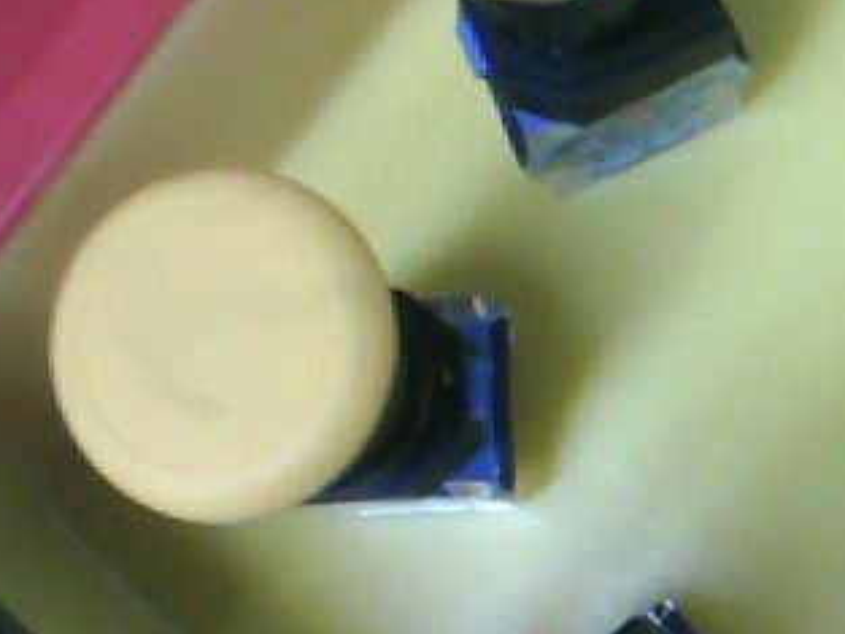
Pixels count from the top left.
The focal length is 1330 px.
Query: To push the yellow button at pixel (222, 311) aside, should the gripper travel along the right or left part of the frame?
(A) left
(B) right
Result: A
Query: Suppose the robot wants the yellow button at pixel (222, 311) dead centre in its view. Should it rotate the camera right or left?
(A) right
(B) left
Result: B
